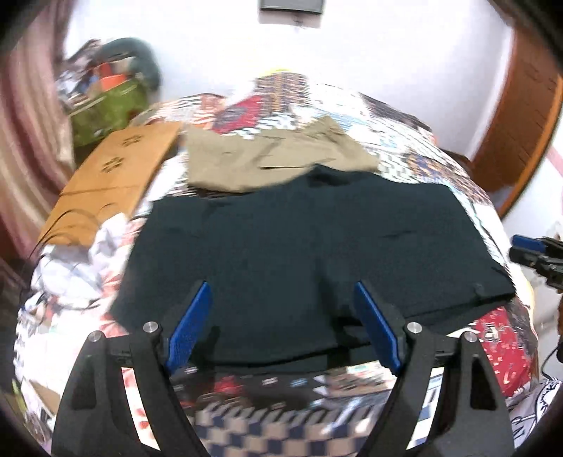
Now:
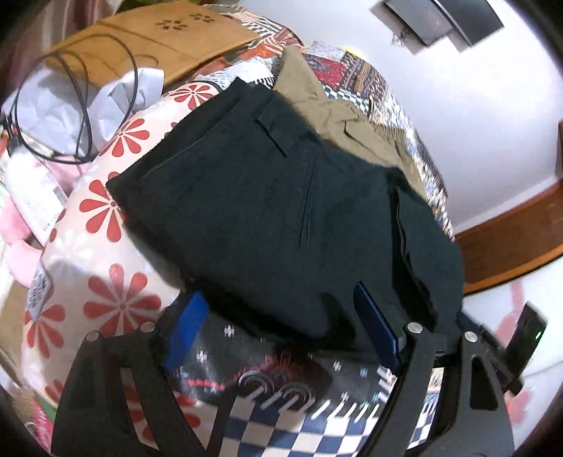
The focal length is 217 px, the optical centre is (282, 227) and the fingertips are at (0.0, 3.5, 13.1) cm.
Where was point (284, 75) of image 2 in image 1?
[191, 159]
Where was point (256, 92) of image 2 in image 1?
[162, 208]
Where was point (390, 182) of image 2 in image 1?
[315, 184]
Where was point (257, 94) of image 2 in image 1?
[162, 209]
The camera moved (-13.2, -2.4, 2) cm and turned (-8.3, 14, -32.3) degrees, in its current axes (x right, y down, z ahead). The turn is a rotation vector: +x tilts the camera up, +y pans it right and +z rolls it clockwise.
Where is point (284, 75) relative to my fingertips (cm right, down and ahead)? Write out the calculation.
Same point in image 1: (191, 159)
Lens distortion: too large to triangulate
Depth by eye ≈ 24.2 cm
Right of the camera ≈ 0.3 cm
Down from the camera ≈ -20.6 cm
From the fingertips = (right, down, depth) - fingertips = (0.3, -20.6, 24.2) - (0.0, 3.5, 13.1) = (0.3, -24.1, 11.1) cm
Is that point where the fingertips would close? no
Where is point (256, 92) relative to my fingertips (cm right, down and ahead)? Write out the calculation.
Same point in image 1: (162, 208)
Lens distortion: too large to triangulate
Depth by eye ≈ 17.4 cm
Right of the camera ≈ -2.4 cm
Down from the camera ≈ -12.6 cm
From the fingertips = (right, down, depth) - fingertips = (-2.4, -12.6, 17.4) - (0.0, 3.5, 13.1) = (-2.4, -16.1, 4.3) cm
Is that point where the fingertips would close? no
